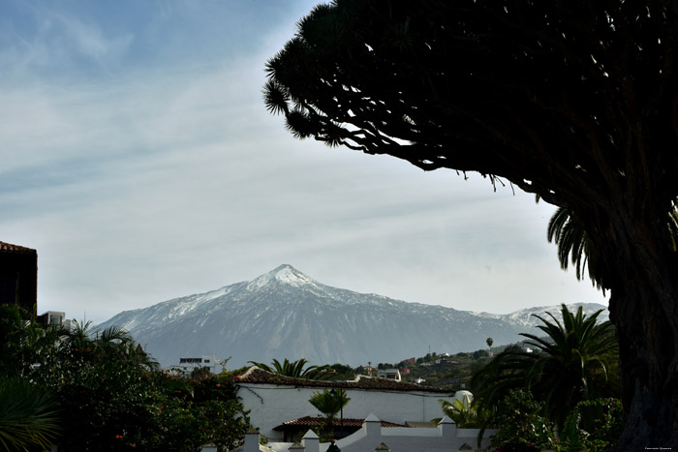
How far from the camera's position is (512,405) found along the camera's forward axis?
20.4 meters

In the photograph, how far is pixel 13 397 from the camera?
1152 centimetres

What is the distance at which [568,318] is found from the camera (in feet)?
82.5

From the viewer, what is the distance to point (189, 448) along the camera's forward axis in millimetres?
18672

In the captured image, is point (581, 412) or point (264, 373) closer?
point (581, 412)

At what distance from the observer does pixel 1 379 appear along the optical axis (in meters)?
12.4

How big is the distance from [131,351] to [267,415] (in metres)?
11.5

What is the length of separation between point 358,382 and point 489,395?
1746 cm

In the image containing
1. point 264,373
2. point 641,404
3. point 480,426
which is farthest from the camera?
point 264,373

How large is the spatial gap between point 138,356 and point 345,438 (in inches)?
317

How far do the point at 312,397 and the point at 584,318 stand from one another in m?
15.4

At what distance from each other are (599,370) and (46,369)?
55.6 ft

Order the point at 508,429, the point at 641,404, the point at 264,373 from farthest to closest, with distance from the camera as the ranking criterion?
the point at 264,373, the point at 508,429, the point at 641,404

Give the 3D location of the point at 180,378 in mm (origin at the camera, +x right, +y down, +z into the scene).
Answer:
(-5281, 5103, 24844)

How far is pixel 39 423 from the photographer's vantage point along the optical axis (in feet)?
40.5

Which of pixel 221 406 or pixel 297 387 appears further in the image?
pixel 297 387

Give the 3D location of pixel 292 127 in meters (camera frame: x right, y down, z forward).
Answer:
(-1.03, -2.21, 16.67)

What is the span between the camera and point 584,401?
20891mm

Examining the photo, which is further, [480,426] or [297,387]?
[297,387]

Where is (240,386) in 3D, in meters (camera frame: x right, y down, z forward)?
(-4.75, 7.76, 35.97)

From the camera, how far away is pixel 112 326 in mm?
27953

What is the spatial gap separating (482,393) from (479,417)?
4.32 meters

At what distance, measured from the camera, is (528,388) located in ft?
72.2
